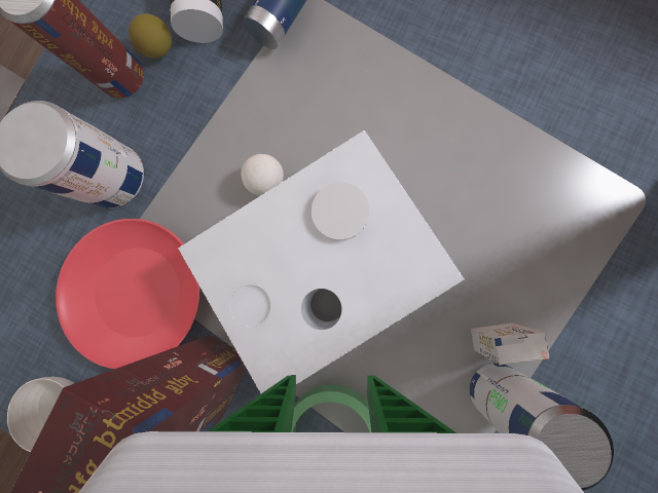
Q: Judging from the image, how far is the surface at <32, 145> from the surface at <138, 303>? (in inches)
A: 6.9 inches.
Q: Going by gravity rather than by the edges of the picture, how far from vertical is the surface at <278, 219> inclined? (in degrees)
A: 90°.
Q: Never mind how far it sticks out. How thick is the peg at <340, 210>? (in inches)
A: 2.0 inches.
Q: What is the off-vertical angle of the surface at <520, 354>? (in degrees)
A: 90°.
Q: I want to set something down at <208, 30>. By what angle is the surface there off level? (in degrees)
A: 90°.
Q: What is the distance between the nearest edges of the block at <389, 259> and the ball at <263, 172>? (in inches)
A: 0.4 inches.
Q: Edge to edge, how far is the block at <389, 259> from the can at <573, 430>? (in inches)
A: 3.5 inches.
